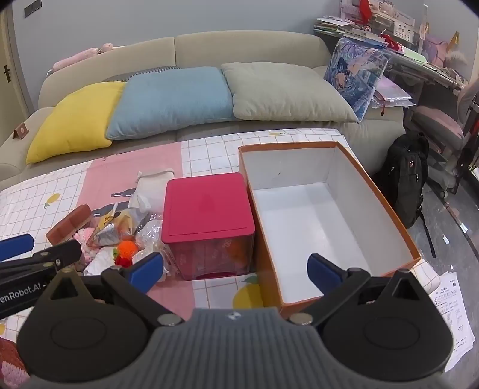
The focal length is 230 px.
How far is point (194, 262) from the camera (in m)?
0.307
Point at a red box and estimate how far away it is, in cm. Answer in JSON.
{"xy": [208, 224], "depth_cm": 27.9}
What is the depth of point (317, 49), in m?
1.123
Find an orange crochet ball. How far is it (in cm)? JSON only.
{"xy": [127, 249], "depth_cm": 33.1}
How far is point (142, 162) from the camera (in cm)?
56.1
